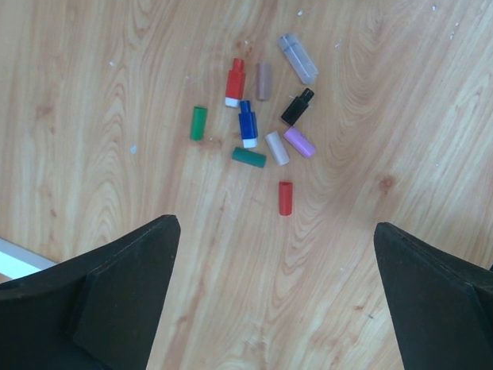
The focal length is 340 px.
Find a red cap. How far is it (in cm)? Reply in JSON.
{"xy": [236, 74], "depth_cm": 29.3}
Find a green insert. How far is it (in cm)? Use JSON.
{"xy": [245, 156], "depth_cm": 31.3}
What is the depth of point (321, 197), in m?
0.319
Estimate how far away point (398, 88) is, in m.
0.280
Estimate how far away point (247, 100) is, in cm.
30.2
